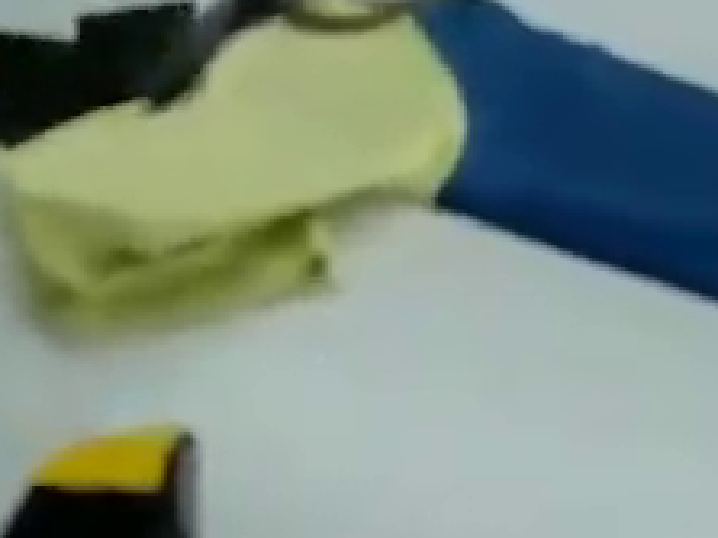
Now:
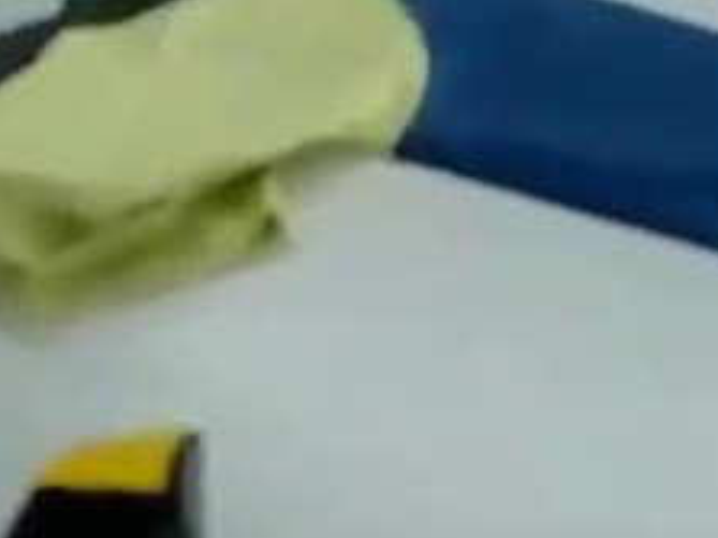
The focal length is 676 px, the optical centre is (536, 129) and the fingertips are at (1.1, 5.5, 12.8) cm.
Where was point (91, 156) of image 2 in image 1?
[146, 190]
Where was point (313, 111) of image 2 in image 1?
[359, 161]
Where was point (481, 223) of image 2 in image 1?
[516, 273]
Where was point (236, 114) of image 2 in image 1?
[284, 160]
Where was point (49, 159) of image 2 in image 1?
[105, 190]
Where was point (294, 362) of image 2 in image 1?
[336, 394]
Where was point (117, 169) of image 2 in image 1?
[171, 205]
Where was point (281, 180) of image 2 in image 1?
[327, 223]
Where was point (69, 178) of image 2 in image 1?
[124, 211]
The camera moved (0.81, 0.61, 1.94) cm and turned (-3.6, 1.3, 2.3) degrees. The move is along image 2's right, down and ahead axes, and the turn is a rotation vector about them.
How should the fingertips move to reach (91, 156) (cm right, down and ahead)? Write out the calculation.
Match in image 1: (146, 190)
Lens distortion: too large to triangulate
Estimated depth: about 23.2 cm
Right of the camera: about -18.1 cm
Down from the camera: about 1.1 cm
Offset = (right, down, depth) - fingertips = (-18.1, 1.1, 23.2) - (1.1, 5.5, 12.8) = (-19.2, -4.4, 10.4) cm
Is that point where the fingertips would close? no
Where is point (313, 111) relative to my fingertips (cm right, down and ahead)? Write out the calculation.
Match in image 1: (359, 161)
Lens distortion: too large to triangulate
Estimated depth: about 28.2 cm
Right of the camera: about -9.7 cm
Down from the camera: about -0.8 cm
Offset = (right, down, depth) - fingertips = (-9.7, -0.8, 28.2) - (1.1, 5.5, 12.8) = (-10.8, -6.3, 15.4) cm
Is that point where the fingertips would close? no
